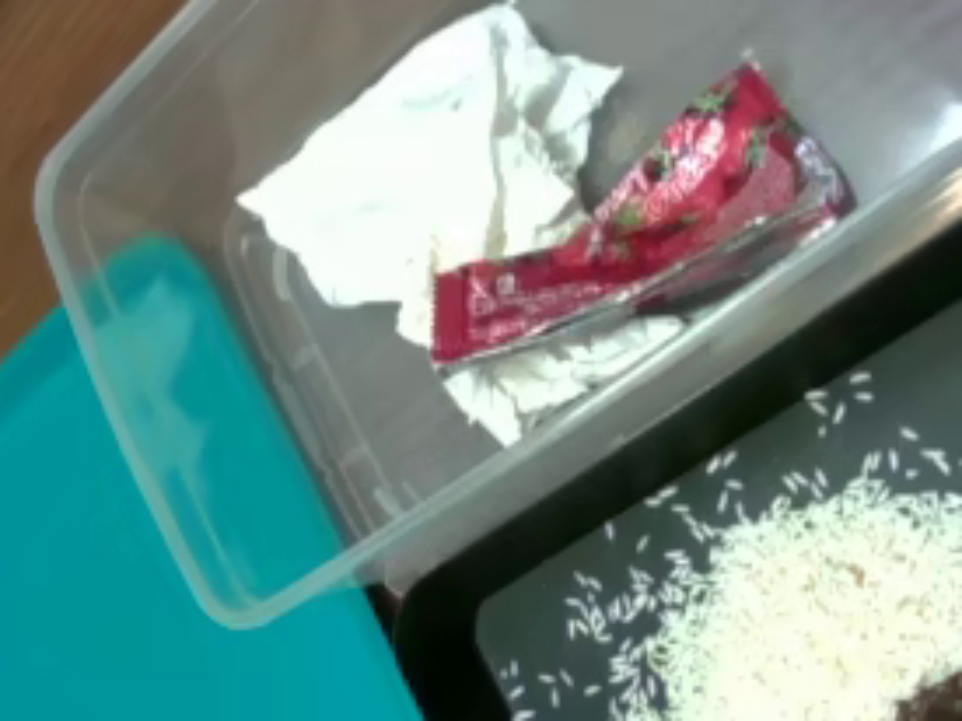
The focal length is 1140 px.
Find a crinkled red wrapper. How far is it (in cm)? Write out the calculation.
Location: (736, 190)
Edges: (474, 362), (804, 133)
Apparent span = √((804 - 474)² + (362 - 133)²) = 402 px
True span ≈ 12.2 cm
Distance from the camera = focal length × true span / apparent span = 1140 × 12.2 / 402 = 34.6 cm
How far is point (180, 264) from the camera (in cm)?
46.4
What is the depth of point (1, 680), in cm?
55.7
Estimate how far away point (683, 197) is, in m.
0.358
